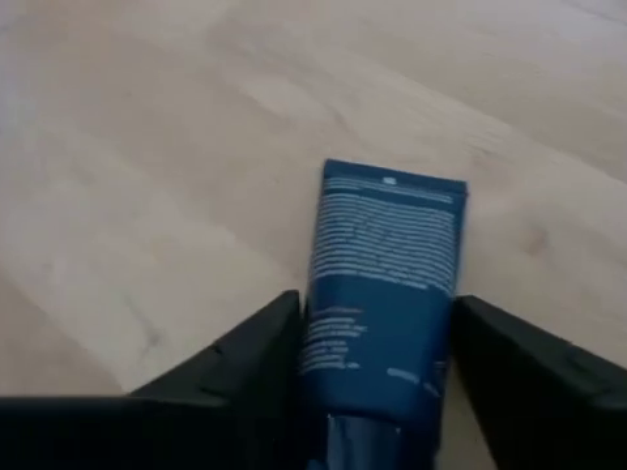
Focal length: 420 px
**Let me know the depth of the spot at (315, 266).
A: 184 mm
B: 351 mm
C: 97 mm**
C: 97 mm

**Checking: how far is the dark blue tube @ (383, 281) from my camera right now?
A: 91 mm
B: 46 mm**
A: 91 mm

**What's the camera depth reading for the spot at (137, 132)?
A: 412 mm
B: 130 mm
C: 73 mm
D: 231 mm**
B: 130 mm

